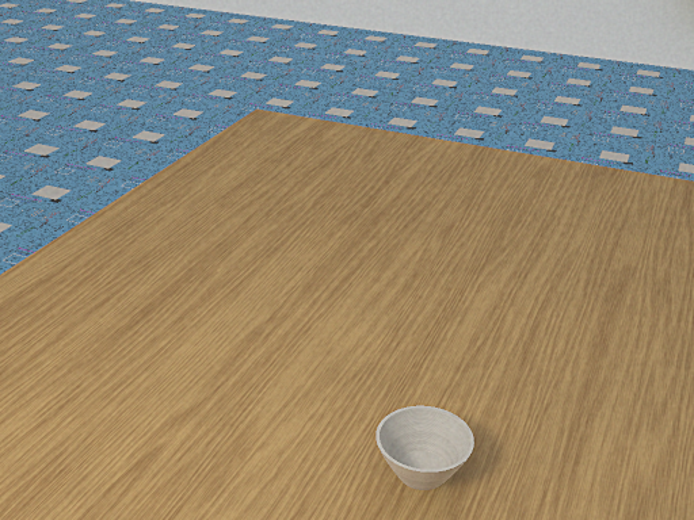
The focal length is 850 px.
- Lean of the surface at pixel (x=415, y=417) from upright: 23°
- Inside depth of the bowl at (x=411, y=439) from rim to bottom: 3 centimeters
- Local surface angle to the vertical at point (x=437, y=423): 25°
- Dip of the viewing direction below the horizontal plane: 30°
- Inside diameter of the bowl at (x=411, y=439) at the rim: 7 centimeters
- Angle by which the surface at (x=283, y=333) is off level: 0°
